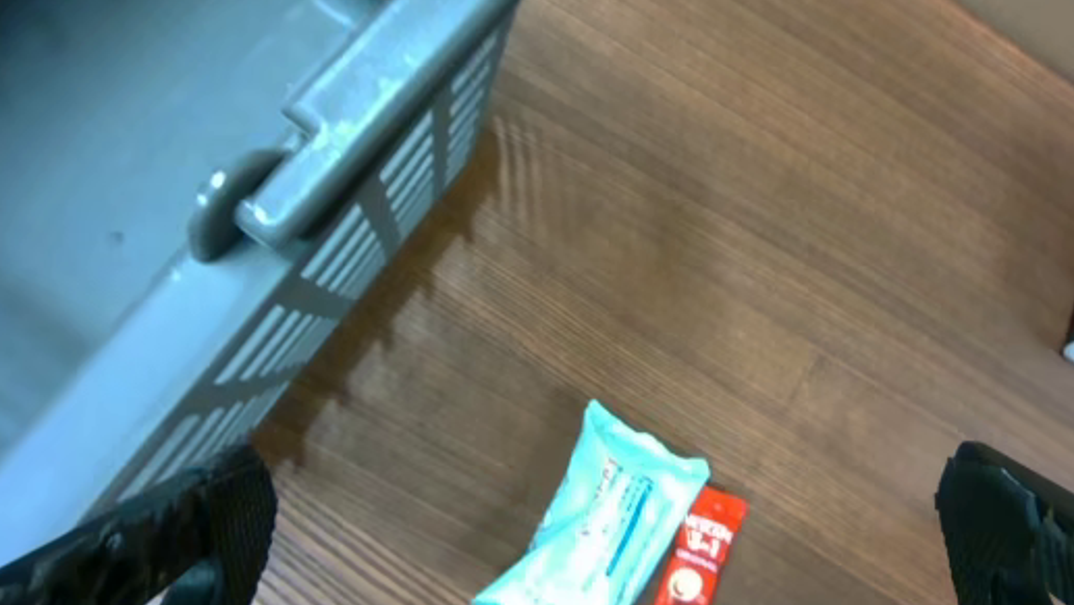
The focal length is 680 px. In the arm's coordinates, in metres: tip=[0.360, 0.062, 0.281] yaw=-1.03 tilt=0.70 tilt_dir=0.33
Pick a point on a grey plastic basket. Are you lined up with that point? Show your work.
Grey plastic basket: at (181, 55)
Where the gripper would land if lowered vertically: (513, 419)
Offset right in the picture: about -0.189 m
Offset up in the picture: about 0.190 m
Picture right, in the arm's axes = (cos(yaw), sin(yaw)) = (cos(-1.03), sin(-1.03)) = (0.515, -0.857)
Picture up, in the arm's axes = (-sin(yaw), cos(yaw)) = (0.857, 0.515)
Move = offset right * picture right + offset up * picture up = -0.189 * (0.515, -0.857) + 0.190 * (0.857, 0.515) = (0.065, 0.260) m
Target = tip + move = (0.360, 0.062) + (0.065, 0.260) = (0.425, 0.322) m
Length of the move = sqrt(0.065^2 + 0.260^2) = 0.268 m
Lined up (within 0.02 m)? 0.268 >= 0.02, so no
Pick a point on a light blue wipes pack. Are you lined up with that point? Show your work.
Light blue wipes pack: at (630, 489)
Where the gripper would land if lowered vertically: (513, 419)
Offset right in the picture: about 0.063 m
Offset up in the picture: about -0.035 m
Picture right, in the arm's axes = (cos(yaw), sin(yaw)) = (cos(-1.03), sin(-1.03)) = (0.515, -0.857)
Picture up, in the arm's axes = (-sin(yaw), cos(yaw)) = (0.857, 0.515)
Move = offset right * picture right + offset up * picture up = 0.063 * (0.515, -0.857) + (-0.035) * (0.857, 0.515) = (0.002, -0.072) m
Target = tip + move = (0.360, 0.062) + (0.002, -0.072) = (0.362, -0.010) m
Length of the move = sqrt(0.002^2 + (-0.072)^2) = 0.072 m
Lined up (within 0.02 m)? 0.072 >= 0.02, so no
